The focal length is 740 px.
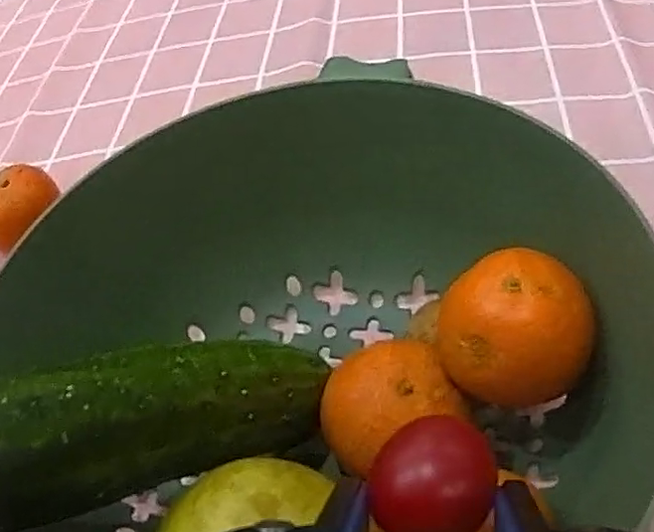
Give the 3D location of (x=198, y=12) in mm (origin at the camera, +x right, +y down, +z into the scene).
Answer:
(-88, -167, 470)

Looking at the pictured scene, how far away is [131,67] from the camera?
1.452ft

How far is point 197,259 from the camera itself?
0.269 metres

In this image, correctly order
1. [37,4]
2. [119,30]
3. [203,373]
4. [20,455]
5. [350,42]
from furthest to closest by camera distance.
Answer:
[37,4] > [119,30] > [350,42] > [203,373] > [20,455]

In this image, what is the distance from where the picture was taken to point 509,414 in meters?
0.231

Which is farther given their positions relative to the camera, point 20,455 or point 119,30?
point 119,30

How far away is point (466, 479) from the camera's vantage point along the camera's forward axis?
13.5 cm

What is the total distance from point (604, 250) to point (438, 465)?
0.092 meters

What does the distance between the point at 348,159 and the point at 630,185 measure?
12.8cm

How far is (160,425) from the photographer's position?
7.28 inches

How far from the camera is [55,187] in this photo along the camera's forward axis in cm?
34.3

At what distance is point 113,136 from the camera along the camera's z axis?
0.395 m

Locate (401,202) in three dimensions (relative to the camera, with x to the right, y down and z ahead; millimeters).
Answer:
(26, -22, 261)

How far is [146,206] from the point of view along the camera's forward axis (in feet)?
0.828

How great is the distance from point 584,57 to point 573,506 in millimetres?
262

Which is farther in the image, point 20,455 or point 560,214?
point 560,214

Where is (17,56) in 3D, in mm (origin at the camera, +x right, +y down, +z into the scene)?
(-229, -153, 497)

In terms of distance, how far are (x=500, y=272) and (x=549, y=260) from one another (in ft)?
0.052

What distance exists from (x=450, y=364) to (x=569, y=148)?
0.233 ft

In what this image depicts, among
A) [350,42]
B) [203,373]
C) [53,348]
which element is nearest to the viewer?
[203,373]

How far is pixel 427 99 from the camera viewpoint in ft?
0.768

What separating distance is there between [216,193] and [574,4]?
0.259 meters

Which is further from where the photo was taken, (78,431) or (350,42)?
(350,42)
